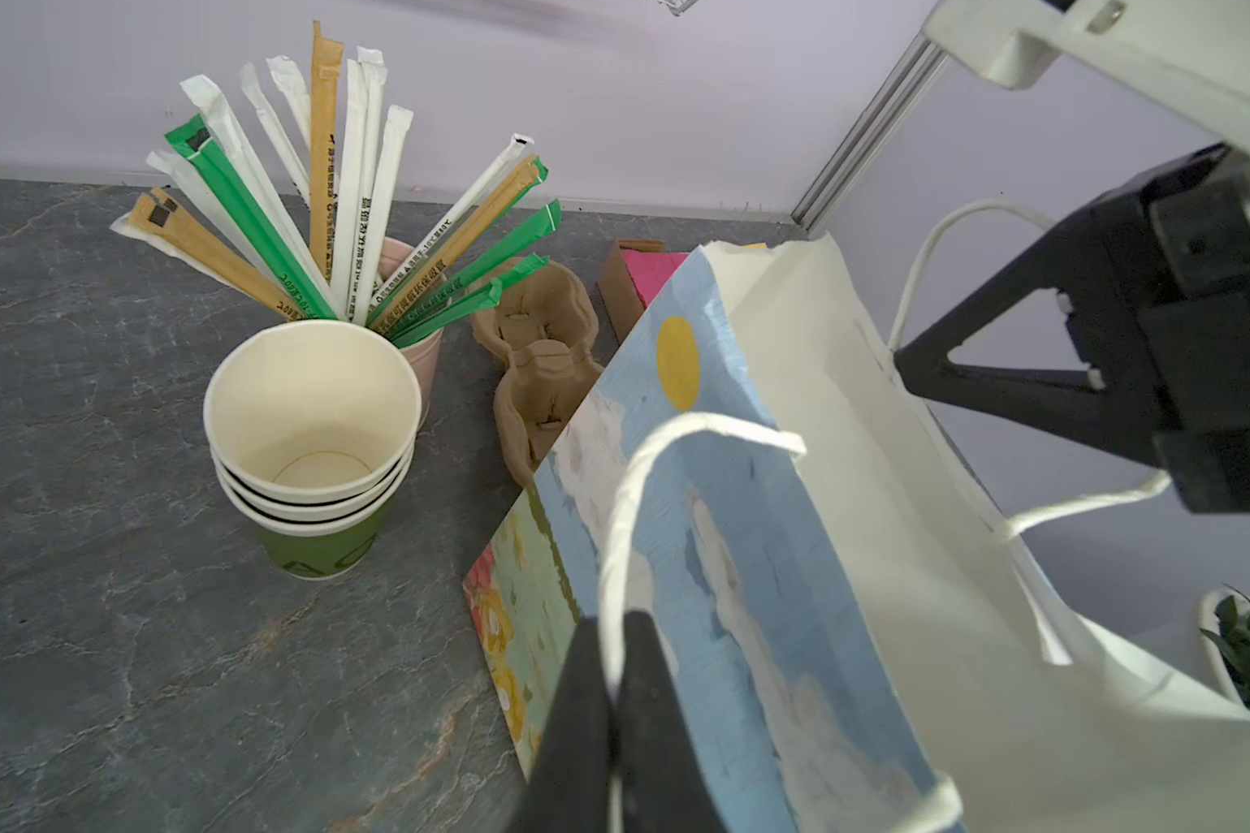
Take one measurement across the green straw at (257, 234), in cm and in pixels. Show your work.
True span ≈ 9.9 cm
Edge pixels: (182, 125), (313, 316)
Span in the image = √((313 - 182)² + (316 - 125)²) = 232 px
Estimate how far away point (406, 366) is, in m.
0.276
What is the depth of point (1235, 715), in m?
0.171
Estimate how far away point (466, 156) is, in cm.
59.1
